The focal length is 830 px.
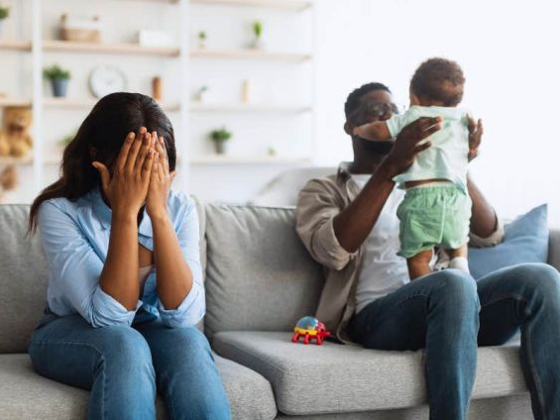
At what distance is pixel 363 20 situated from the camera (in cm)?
582

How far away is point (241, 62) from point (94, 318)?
15.1 ft

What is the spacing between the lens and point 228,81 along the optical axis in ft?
20.0

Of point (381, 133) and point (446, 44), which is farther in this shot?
point (446, 44)

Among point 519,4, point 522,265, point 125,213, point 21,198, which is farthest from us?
point 21,198

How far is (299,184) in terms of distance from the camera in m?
3.37

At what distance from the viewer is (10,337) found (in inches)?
85.7

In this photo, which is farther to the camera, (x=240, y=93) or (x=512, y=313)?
(x=240, y=93)

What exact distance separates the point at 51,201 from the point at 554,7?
298 cm

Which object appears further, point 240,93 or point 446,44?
point 240,93

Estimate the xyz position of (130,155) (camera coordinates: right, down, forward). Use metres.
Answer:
(-0.32, -0.12, 1.75)

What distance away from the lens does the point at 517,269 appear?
208cm

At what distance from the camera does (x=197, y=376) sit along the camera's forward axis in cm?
163

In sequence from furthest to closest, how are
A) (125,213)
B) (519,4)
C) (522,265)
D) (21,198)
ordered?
(21,198) → (519,4) → (522,265) → (125,213)

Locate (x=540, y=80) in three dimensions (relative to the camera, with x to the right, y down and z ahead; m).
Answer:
(1.27, -0.63, 4.04)

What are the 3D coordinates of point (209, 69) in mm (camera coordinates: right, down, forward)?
(-512, -1021, 6037)

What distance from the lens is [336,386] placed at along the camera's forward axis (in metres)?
1.91

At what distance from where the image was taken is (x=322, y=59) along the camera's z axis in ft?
19.9

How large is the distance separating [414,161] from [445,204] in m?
0.15

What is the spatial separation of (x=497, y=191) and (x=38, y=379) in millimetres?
3056

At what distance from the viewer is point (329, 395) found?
6.26 feet

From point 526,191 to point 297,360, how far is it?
257cm

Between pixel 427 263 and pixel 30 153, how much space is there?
12.6ft
